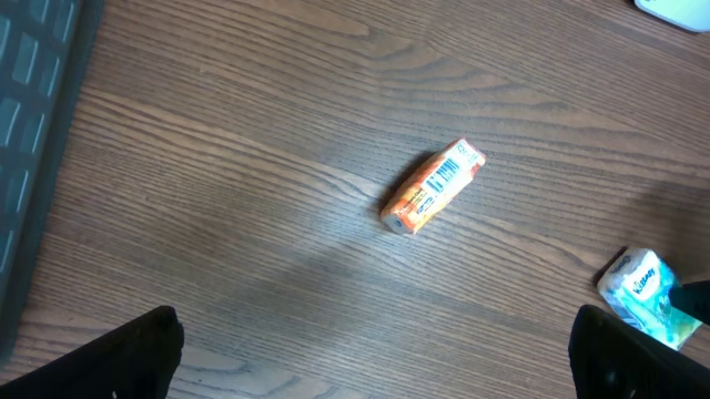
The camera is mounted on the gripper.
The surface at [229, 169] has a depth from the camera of 27.8 cm.
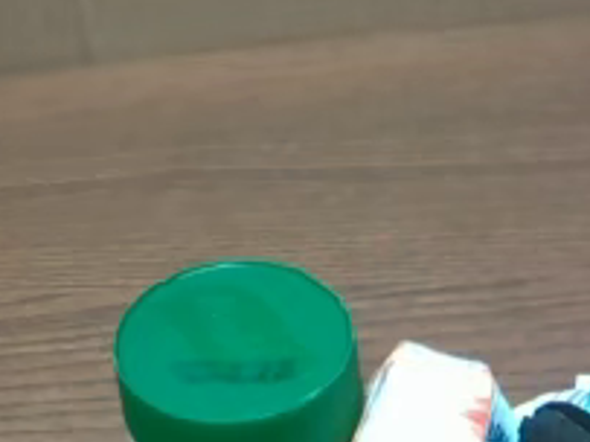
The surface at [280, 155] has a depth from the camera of 50.3 cm.
